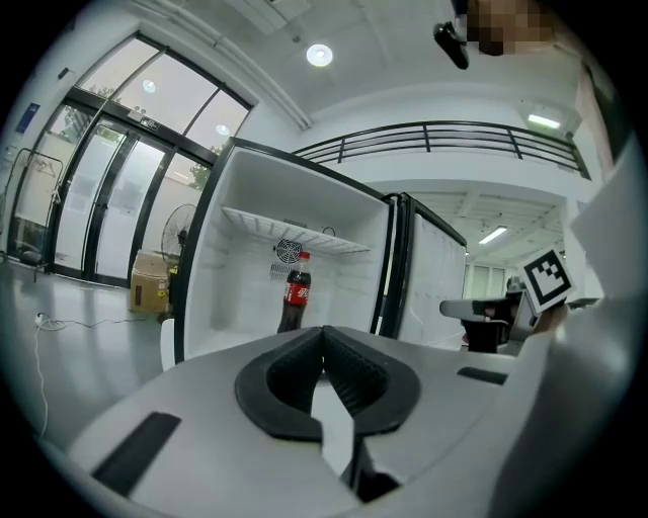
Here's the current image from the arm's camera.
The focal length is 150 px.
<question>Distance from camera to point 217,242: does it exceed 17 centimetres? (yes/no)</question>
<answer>Yes</answer>
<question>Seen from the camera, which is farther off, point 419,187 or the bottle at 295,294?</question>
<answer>Point 419,187</answer>
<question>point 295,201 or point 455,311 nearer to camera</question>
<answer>Point 455,311</answer>
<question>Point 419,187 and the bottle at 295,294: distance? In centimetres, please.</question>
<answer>Approx. 247.5 centimetres</answer>
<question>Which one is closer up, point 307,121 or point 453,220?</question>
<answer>Point 453,220</answer>
